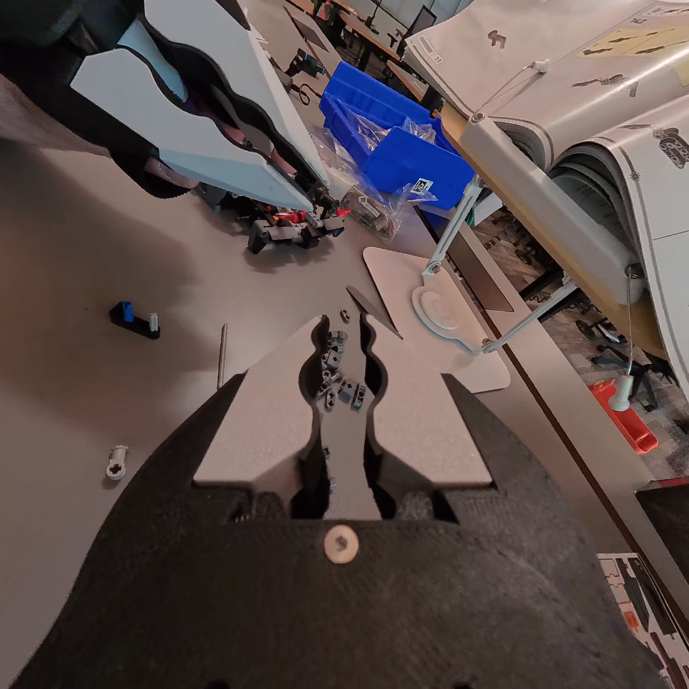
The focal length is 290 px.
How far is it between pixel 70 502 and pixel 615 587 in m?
0.43

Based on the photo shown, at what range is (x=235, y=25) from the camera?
116 millimetres

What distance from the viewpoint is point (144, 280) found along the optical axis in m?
0.22

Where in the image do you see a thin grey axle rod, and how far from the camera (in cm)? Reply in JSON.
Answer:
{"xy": [223, 354], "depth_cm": 21.3}

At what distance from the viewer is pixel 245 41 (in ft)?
0.38

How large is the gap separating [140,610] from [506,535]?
6.1 centimetres

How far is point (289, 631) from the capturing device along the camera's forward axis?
4.0 centimetres

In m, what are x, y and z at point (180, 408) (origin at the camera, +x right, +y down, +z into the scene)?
(-0.106, 0.041, 0.186)

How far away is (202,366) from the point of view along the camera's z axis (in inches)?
8.18

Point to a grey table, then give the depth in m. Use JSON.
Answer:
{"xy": [231, 268], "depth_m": 0.270}

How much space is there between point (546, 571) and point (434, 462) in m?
0.03

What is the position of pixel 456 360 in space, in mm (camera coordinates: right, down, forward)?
(135, 19, 348)

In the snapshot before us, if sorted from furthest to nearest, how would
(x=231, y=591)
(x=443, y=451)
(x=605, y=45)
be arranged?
(x=605, y=45), (x=443, y=451), (x=231, y=591)

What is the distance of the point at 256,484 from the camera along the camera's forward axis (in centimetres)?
6.3

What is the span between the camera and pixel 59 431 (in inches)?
6.02

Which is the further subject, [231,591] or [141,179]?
[141,179]

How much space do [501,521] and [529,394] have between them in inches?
15.69

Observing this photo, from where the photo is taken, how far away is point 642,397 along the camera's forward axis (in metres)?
2.72

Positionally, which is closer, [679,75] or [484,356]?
[679,75]
